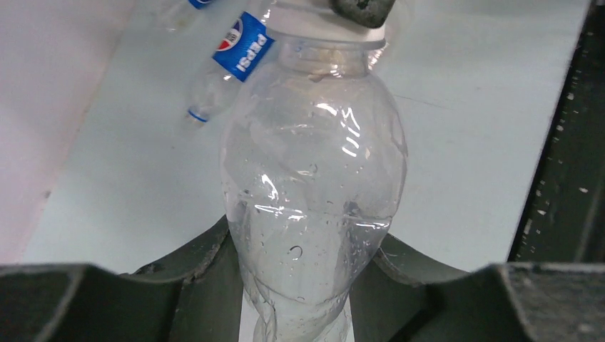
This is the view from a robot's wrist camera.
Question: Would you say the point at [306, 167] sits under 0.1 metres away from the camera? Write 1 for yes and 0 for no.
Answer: 1

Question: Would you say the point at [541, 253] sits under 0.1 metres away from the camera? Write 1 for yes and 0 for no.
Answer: 0

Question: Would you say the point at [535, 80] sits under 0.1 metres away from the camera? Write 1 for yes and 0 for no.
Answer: 0

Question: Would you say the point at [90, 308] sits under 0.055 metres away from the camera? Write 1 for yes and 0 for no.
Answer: 1

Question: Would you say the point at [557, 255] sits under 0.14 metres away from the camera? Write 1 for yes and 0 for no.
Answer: 0

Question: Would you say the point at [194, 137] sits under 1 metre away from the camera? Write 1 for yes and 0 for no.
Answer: 1

